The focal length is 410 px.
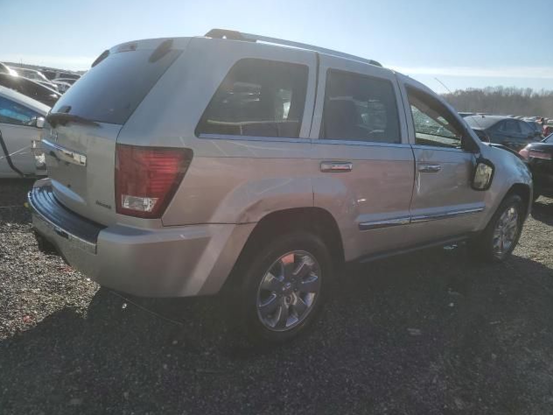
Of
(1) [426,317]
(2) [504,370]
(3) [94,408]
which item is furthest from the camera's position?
(1) [426,317]

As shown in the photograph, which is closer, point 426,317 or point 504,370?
point 504,370

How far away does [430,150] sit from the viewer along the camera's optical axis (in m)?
3.33

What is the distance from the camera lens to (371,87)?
10.1ft

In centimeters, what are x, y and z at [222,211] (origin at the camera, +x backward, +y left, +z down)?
(-219, 29, 2)

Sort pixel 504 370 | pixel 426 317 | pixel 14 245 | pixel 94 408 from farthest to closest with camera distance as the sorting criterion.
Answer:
pixel 14 245
pixel 426 317
pixel 504 370
pixel 94 408

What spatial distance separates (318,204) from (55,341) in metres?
1.87

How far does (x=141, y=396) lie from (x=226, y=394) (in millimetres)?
455

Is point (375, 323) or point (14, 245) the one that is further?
point (14, 245)

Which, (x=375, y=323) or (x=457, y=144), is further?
(x=457, y=144)

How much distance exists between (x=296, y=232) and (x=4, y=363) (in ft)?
6.05

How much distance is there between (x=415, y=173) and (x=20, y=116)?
17.2 ft

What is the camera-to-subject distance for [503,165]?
4.18m

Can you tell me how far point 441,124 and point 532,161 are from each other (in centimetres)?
478

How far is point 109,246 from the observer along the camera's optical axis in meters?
2.05

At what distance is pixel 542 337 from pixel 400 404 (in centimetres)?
155

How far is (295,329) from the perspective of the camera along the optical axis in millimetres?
2762

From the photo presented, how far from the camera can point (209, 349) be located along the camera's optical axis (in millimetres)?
2655

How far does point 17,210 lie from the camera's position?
16.0 feet

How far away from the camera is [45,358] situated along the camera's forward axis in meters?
2.43

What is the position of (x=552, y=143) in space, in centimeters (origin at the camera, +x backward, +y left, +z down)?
(-775, -520, -121)

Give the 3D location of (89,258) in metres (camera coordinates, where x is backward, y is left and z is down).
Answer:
(-2.17, 0.99, 0.27)

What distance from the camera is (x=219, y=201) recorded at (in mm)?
2173
